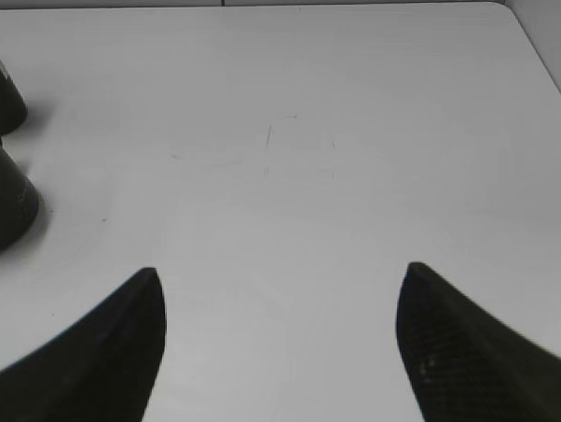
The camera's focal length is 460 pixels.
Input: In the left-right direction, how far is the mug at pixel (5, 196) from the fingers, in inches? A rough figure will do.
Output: Left: 8 in
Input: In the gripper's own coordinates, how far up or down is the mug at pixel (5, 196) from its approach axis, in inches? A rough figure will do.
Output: Down: 3 in
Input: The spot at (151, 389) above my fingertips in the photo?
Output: No
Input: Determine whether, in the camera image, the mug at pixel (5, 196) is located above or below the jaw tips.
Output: Above
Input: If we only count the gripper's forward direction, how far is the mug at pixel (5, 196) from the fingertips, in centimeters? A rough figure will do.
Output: Roughly 24 cm
